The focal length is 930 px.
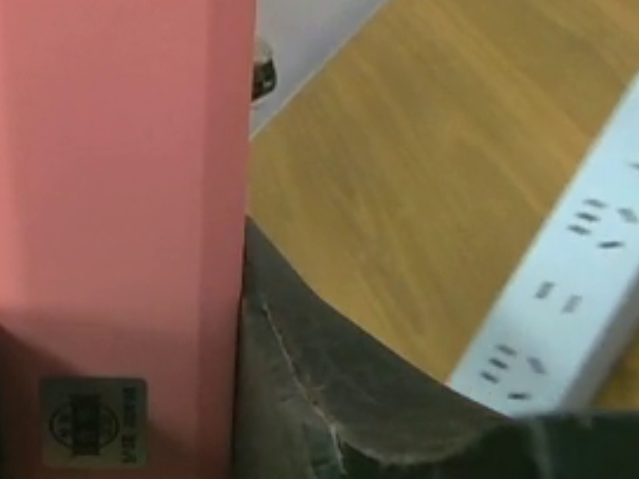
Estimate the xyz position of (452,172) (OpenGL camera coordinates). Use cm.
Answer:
(7.1, 3.7, -52.5)

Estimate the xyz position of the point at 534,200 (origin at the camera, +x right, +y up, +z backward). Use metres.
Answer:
(0.102, 0.020, -0.474)

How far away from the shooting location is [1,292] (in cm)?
10.3

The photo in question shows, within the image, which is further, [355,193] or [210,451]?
[355,193]

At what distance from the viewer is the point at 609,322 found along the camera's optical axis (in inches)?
14.89

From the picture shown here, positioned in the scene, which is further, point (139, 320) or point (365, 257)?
point (365, 257)

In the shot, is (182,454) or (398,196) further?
(398,196)

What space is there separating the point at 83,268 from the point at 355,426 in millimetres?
43

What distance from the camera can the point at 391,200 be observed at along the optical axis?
0.552 m

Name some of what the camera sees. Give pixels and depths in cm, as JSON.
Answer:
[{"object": "pink block", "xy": [99, 17], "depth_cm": 8.6}]

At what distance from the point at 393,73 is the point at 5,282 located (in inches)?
20.96

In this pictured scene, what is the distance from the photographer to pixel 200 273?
0.345 feet

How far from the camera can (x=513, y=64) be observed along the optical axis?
53.5 centimetres

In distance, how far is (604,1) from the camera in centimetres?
50.7

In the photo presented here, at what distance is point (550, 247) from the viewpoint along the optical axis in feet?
1.321

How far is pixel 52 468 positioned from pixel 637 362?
315mm

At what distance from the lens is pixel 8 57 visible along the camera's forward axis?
0.286 ft

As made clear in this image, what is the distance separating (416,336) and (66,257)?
15.38 inches
